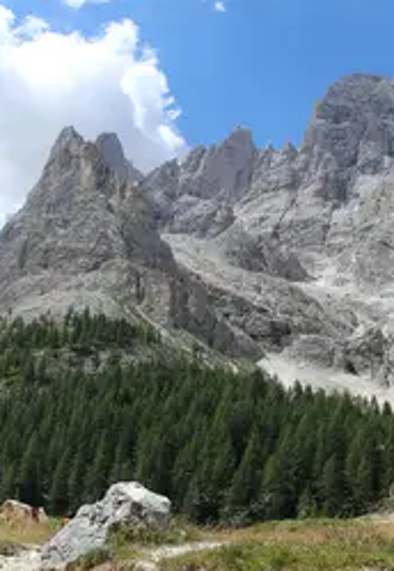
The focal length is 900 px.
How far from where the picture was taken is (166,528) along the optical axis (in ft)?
136

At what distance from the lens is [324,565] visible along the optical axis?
25529 mm

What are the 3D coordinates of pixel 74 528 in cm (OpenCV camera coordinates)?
(-523, 1052, 3812)

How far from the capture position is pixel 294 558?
2662cm

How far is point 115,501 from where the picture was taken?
41.4 meters

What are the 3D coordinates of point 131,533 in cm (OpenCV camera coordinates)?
(-282, 1083, 3836)

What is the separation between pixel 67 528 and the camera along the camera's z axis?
126 feet

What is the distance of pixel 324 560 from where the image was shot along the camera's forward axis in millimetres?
26011

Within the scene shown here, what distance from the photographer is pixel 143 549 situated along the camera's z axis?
3570cm

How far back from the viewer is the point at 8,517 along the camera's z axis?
63.2 meters

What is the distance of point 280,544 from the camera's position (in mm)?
30338
